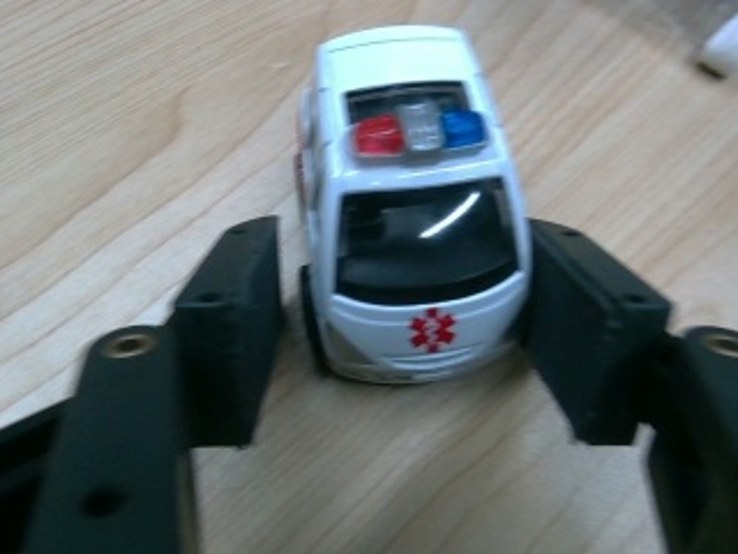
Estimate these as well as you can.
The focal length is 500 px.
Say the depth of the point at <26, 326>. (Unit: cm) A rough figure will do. Around 11 cm
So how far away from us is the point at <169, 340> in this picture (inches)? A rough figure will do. Around 3 in
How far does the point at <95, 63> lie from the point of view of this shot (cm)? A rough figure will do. Around 14 cm
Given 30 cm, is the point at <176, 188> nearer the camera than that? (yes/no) Yes
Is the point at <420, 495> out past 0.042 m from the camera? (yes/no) Yes
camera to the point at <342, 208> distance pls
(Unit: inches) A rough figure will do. Around 3 in
